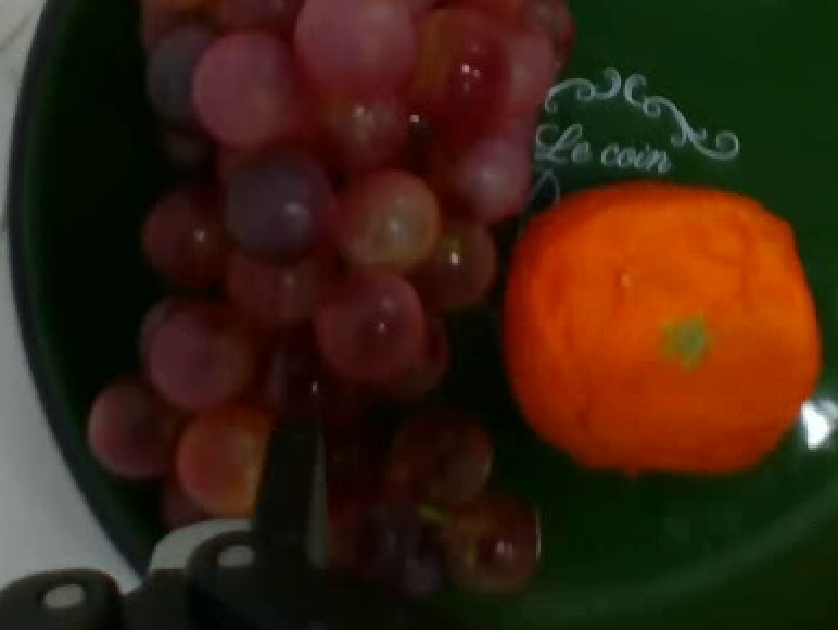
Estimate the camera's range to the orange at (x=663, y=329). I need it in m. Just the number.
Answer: 0.229
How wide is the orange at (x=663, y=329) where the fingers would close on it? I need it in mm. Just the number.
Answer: 55
